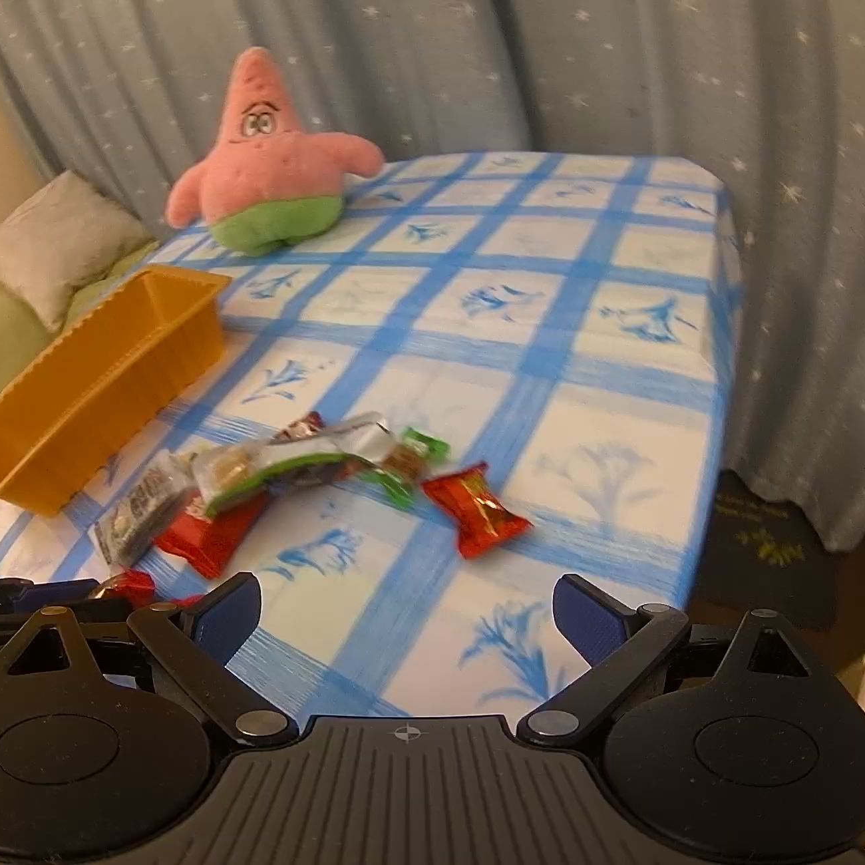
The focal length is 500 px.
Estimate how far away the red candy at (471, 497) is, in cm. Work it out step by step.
Actual size: about 3.8 cm
Edges: (456, 472), (498, 544)
Size in pixels = sqrt((498 - 456)^2 + (544 - 472)^2) = 83 px
Distance from the camera = focal length * actual size / size in pixels = 500 * 3.8 / 83 = 22.9 cm
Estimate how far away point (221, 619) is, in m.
0.102
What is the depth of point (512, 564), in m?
0.211
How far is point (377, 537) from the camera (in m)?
0.241
